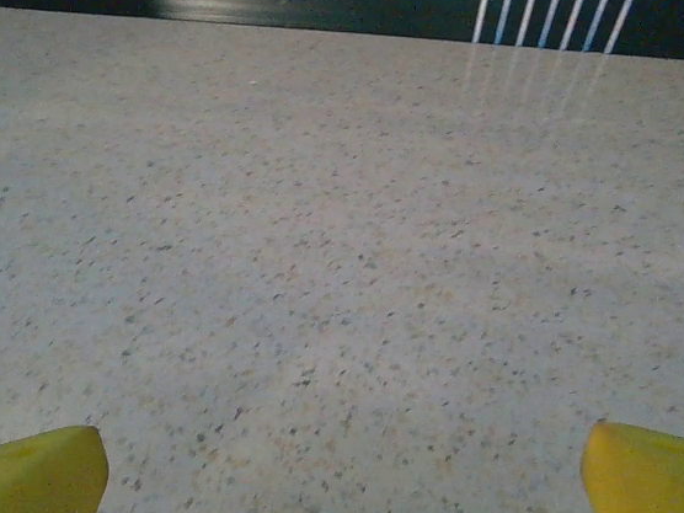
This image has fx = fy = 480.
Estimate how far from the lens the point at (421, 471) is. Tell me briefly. The point at (421, 471) sits 16.4 cm from the camera.
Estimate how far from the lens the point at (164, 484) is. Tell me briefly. The point at (164, 484) sits 15.8 cm from the camera.
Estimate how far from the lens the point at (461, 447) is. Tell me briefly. The point at (461, 447) sits 17.0 cm from the camera.
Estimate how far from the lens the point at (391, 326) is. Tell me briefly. The point at (391, 326) sits 20.7 cm from the camera.
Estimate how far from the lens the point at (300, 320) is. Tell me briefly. The point at (300, 320) sits 20.8 cm from the camera.
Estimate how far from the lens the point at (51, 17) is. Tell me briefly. The point at (51, 17) sits 43.7 cm from the camera.
